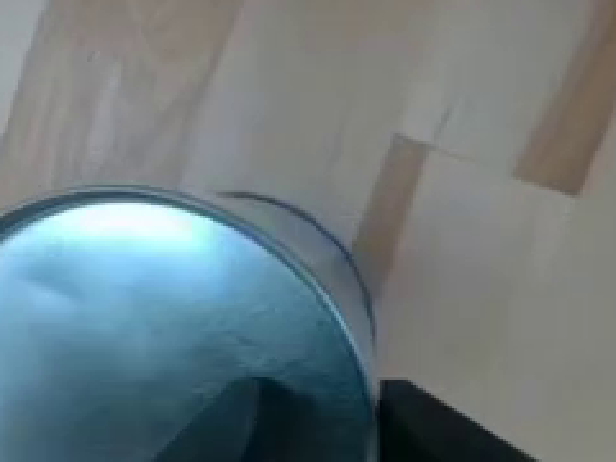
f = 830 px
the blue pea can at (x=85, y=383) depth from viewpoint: 4 inches
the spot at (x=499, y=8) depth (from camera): 7 inches
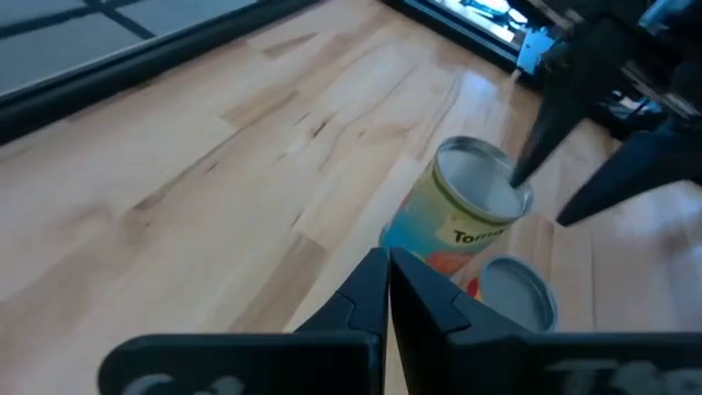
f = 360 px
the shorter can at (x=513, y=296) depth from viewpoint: 10 inches
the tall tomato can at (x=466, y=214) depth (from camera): 8 inches
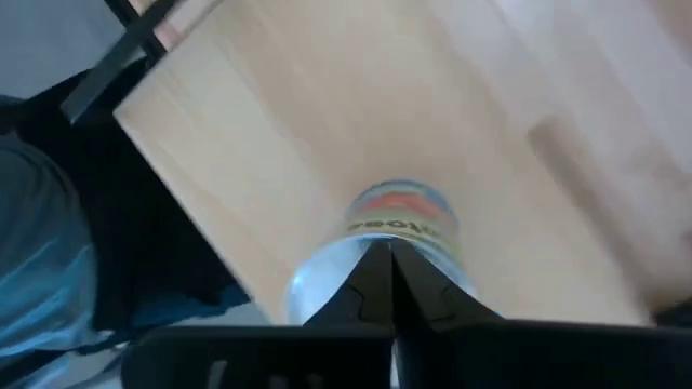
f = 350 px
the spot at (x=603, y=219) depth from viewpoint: 13 inches
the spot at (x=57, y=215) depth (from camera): 20 inches
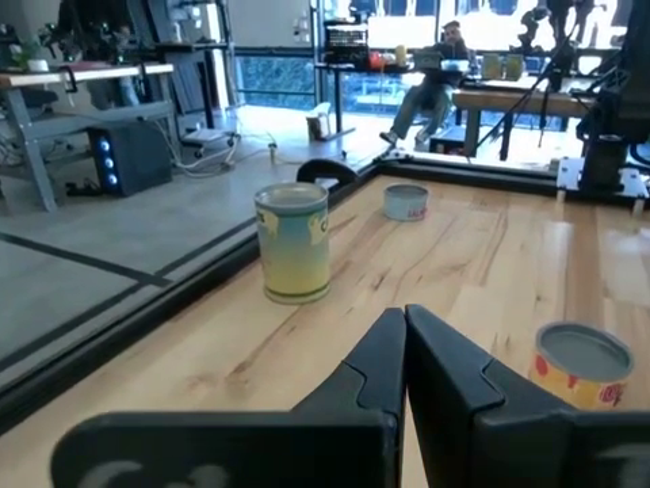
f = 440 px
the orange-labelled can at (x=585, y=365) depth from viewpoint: 11 inches
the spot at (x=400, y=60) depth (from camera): 165 inches
